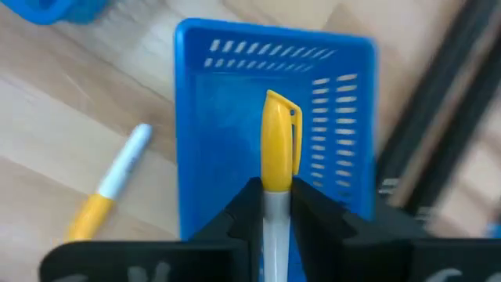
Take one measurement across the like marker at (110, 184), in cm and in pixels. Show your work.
Actual size ≈ 1.4 cm
Edges: (101, 179), (121, 191)
Size in the image = √((121 − 101)² + (191 − 179)²) = 23 px
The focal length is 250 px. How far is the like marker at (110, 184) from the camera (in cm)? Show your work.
Depth = focal length × actual size / size in the image = 250 × 1.4 / 23 = 15.2 cm
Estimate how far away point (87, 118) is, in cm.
16.0
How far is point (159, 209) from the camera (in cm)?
18.0
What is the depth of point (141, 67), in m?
0.166
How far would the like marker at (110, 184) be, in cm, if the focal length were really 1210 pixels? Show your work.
Depth = focal length × actual size / size in the image = 1210 × 1.4 / 23 = 73.7 cm
